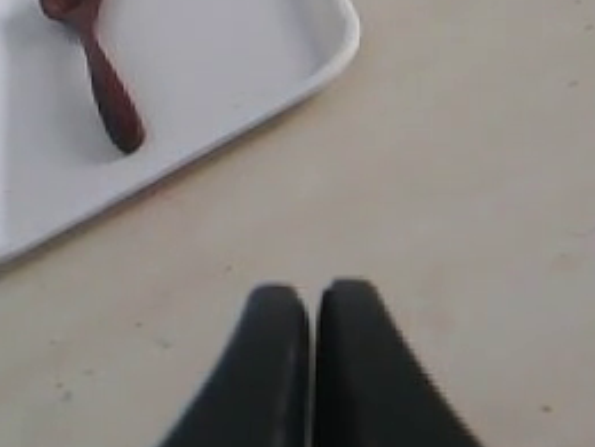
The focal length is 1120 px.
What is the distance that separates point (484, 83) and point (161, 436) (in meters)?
0.169

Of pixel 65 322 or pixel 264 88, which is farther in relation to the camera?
pixel 264 88

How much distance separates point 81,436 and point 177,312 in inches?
2.04

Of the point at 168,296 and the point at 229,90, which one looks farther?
the point at 229,90

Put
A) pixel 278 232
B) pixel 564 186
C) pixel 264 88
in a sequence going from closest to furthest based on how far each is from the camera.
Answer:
pixel 564 186
pixel 278 232
pixel 264 88

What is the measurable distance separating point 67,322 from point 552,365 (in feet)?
0.639

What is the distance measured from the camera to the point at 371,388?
0.095m

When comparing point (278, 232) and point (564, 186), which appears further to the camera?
point (278, 232)

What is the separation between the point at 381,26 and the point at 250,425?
1.298 feet

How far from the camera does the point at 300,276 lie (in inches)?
15.59

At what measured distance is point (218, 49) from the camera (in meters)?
0.516

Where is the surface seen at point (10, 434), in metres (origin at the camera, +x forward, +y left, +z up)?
(0.413, 0.100, -0.072)

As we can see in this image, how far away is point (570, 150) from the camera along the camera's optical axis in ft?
1.231

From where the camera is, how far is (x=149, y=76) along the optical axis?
0.528 meters

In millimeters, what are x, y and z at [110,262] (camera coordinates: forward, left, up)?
(450, 73, -15)

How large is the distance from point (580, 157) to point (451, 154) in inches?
1.90

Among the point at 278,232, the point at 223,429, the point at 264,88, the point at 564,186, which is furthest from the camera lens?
the point at 264,88

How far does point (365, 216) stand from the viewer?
0.400 metres

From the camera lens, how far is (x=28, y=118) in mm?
554

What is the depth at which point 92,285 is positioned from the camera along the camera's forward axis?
447 mm

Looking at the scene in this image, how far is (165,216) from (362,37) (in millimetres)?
111

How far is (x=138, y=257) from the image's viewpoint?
0.444 m

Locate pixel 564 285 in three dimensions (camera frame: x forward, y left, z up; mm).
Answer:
(342, -80, -18)
